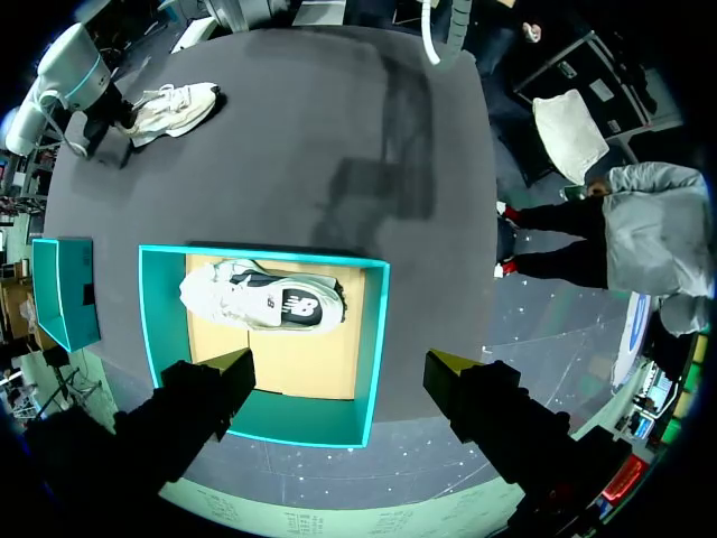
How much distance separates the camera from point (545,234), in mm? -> approximately 1220mm
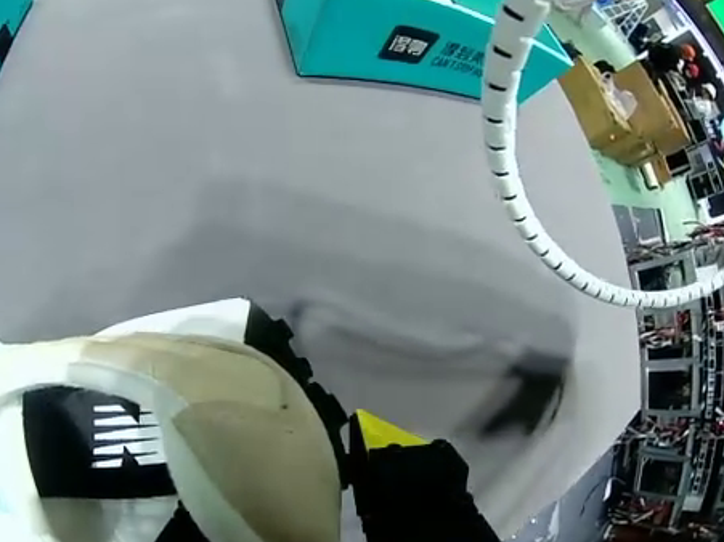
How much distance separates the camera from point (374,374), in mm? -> approximately 297mm
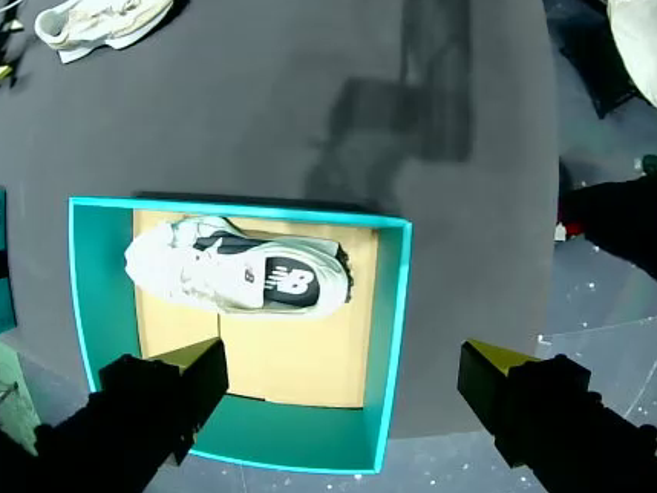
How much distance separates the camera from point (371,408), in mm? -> approximately 371mm
